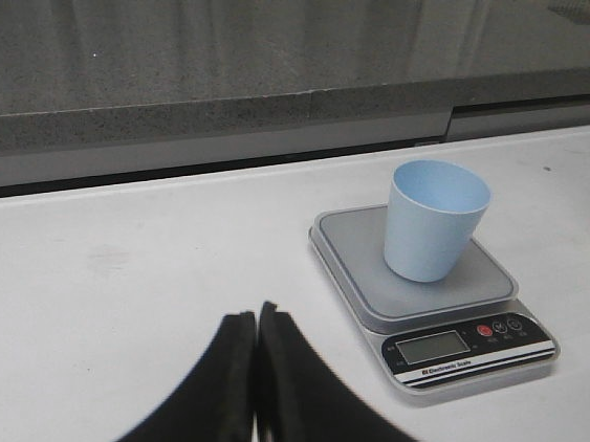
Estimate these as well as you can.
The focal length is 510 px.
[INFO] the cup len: 10.0cm
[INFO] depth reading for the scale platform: 41.3cm
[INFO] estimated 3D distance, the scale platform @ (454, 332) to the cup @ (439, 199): 11.1cm
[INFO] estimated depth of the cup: 44.1cm
